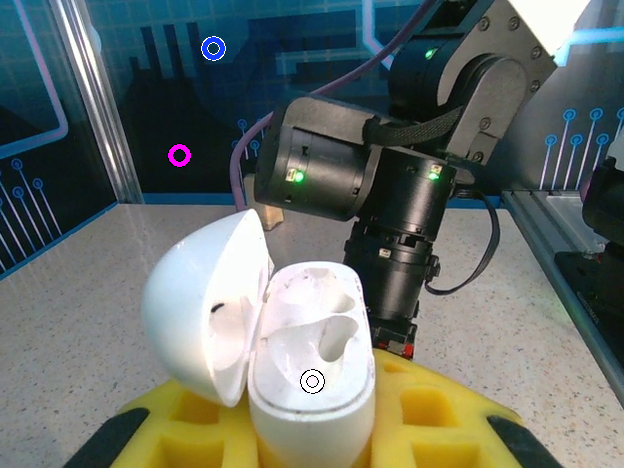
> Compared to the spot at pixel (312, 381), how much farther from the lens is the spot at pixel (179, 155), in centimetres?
69.3 cm
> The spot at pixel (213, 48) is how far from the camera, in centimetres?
63.7 cm
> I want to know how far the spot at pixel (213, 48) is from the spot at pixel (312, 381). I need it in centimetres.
69.1 cm
